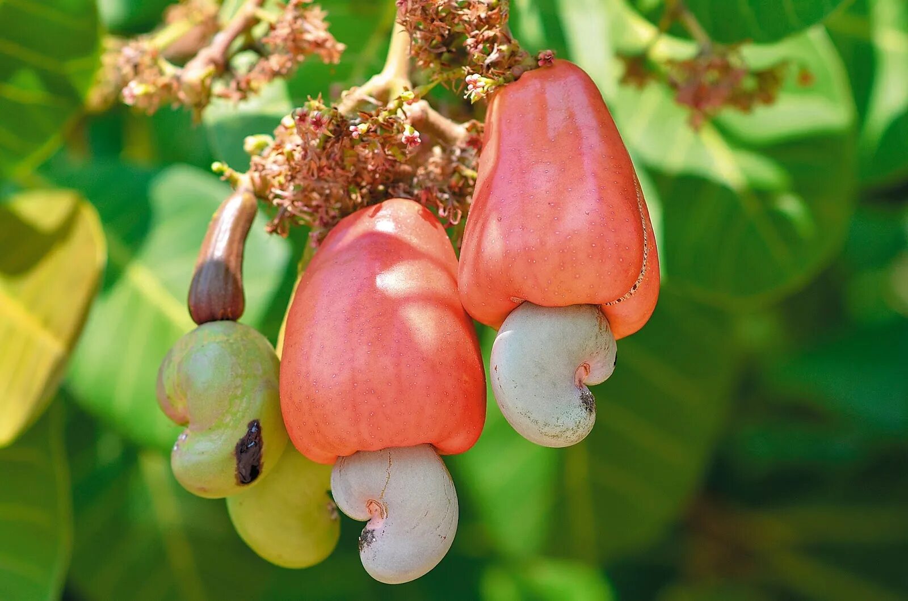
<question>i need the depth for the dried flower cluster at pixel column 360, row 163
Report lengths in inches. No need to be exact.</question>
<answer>15in</answer>
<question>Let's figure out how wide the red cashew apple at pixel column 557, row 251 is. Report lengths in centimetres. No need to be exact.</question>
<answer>5cm</answer>
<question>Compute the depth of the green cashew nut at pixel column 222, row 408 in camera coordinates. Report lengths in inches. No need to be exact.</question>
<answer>15in</answer>
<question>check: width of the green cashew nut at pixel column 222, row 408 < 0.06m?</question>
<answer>yes</answer>
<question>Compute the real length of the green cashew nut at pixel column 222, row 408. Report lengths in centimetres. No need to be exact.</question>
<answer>5cm</answer>
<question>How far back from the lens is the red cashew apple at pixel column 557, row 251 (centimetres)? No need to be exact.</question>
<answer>35cm</answer>
